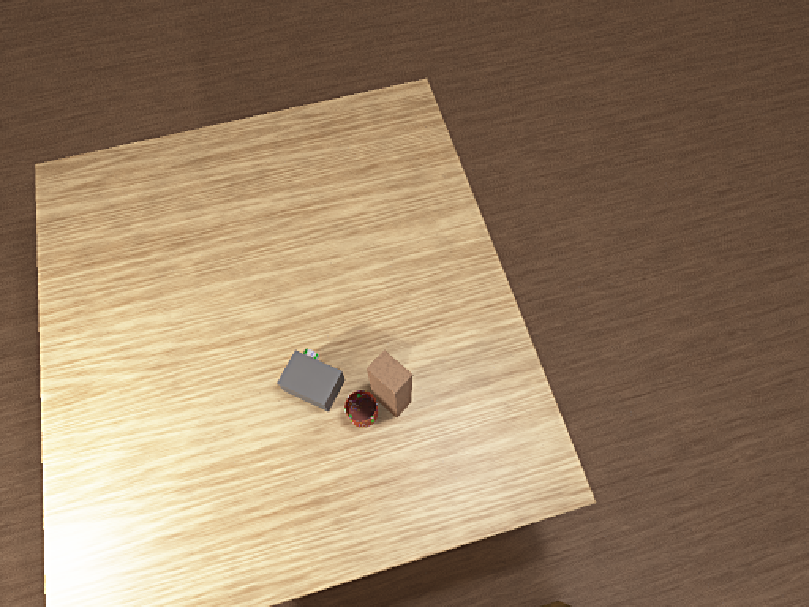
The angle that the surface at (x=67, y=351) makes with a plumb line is 90°.
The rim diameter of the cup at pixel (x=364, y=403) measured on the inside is 5.7 centimetres.
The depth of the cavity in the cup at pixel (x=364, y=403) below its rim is 5.9 centimetres.
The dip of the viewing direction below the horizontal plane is 67°.
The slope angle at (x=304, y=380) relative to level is 0°.
